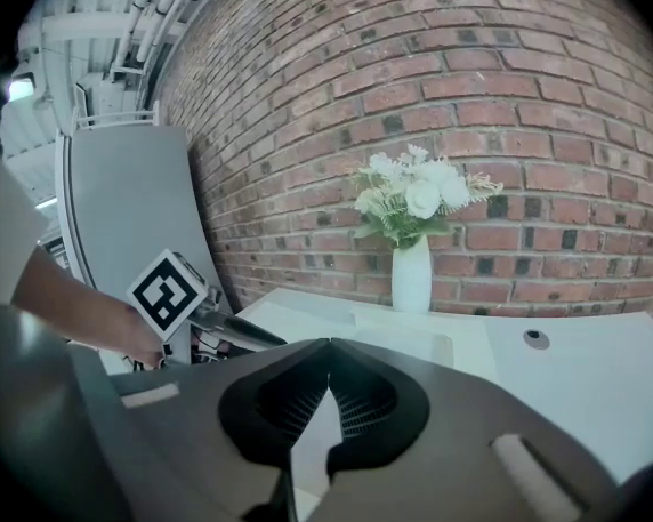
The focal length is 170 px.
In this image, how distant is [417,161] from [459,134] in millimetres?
132

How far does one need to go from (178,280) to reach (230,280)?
0.812 meters

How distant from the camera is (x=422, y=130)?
0.250m

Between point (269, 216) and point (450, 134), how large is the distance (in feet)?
1.682

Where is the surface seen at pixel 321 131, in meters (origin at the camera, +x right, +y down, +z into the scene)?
(-0.014, -0.302, 0.347)

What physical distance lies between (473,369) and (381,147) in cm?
43.1

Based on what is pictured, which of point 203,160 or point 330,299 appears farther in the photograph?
point 203,160

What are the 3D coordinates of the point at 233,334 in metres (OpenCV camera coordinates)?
(-0.107, 0.084, 0.178)

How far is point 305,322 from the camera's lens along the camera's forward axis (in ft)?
1.383

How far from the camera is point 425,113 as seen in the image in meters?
0.234

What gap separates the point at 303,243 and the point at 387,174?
35.0 centimetres

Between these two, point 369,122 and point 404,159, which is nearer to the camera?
point 404,159

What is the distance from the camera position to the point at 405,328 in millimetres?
287

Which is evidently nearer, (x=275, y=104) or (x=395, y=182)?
(x=395, y=182)

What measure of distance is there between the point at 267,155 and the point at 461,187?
49.3 centimetres

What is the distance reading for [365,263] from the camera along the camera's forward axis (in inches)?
16.44

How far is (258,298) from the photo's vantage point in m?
0.756

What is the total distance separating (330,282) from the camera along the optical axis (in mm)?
499

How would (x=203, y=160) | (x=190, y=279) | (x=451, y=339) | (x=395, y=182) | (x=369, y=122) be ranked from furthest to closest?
1. (x=203, y=160)
2. (x=369, y=122)
3. (x=451, y=339)
4. (x=395, y=182)
5. (x=190, y=279)

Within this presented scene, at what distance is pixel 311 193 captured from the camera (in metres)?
0.423

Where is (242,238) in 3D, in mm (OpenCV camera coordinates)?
(-337, -91, 653)

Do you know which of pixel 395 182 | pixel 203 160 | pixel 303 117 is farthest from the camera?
pixel 203 160

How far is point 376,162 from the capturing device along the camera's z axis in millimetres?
181
